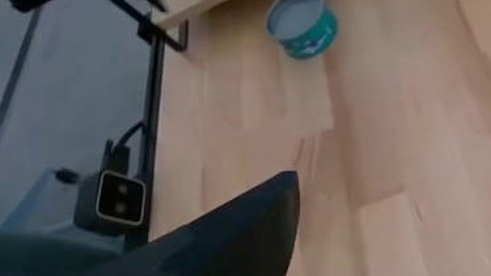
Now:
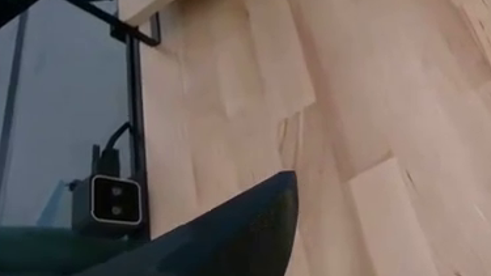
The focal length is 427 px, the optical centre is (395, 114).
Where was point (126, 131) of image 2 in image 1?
[139, 130]
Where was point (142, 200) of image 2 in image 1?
[145, 201]
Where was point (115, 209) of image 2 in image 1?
[119, 207]
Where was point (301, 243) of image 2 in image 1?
[302, 266]
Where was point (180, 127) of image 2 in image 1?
[194, 133]
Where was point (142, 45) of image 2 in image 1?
[167, 48]
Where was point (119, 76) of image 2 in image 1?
[140, 75]
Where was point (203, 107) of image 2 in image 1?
[220, 117]
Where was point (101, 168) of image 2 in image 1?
[111, 163]
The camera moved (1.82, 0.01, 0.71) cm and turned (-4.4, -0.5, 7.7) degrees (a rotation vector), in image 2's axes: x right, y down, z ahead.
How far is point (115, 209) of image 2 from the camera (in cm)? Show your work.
Match in image 1: (119, 207)
Lens distortion: small
Corrected for the turn = (119, 207) rotated by (4.4, 0.5, -7.7) degrees = (141, 208)
Parallax in x = 141 - 115 = 26 px
Pixels from centre = 141 - 395 = -254 px
Depth = (focal length × move right - pixels from centre × move ahead) / parallax = (427 × 1.82 - (-254) × 0.71) / 26 = (777.14 - (-180.34)) / 26 = 957.48 / 26 = 36.8 cm
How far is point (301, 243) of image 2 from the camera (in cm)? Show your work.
Match in image 1: (302, 266)
Lens distortion: small
Corrected for the turn = (302, 266) rotated by (4.4, 0.5, -7.7) degrees = (327, 240)
Parallax in x = 327 - 301 = 26 px
Pixels from centre = 327 - 395 = -68 px
Depth = (focal length × move right - pixels from centre × move ahead) / parallax = (427 × 1.82 - (-68) × 0.71) / 26 = (777.14 - (-48.28)) / 26 = 825.42 / 26 = 31.7 cm
